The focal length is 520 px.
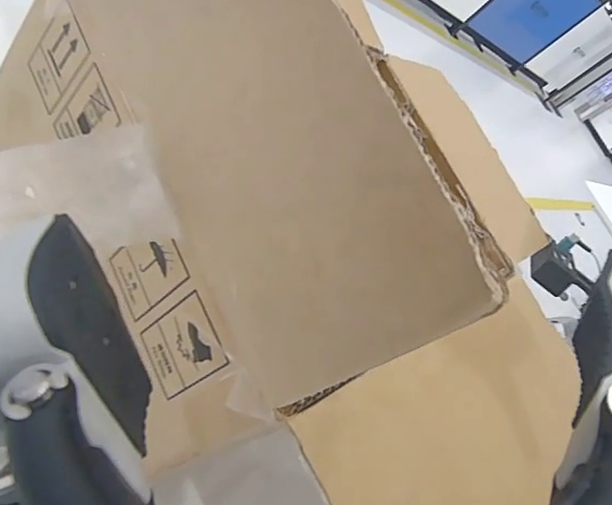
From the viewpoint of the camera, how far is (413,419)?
24.4cm

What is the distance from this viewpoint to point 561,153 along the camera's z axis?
440.9cm

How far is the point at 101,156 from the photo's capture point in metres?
0.199

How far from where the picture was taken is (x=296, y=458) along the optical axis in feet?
1.302

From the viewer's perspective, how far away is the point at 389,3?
320.4cm

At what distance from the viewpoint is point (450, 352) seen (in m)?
0.296

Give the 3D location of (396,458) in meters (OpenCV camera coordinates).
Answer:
(0.039, 0.089, 0.224)

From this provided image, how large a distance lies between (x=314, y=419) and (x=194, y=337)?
0.057 m

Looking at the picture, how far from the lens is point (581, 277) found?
0.480 m

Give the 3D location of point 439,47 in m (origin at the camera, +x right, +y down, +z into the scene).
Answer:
(0.942, -1.456, 3.542)

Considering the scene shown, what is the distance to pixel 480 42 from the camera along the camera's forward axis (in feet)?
13.429

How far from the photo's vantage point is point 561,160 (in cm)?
430.5

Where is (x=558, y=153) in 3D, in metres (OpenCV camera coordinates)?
(2.218, -0.870, 4.364)
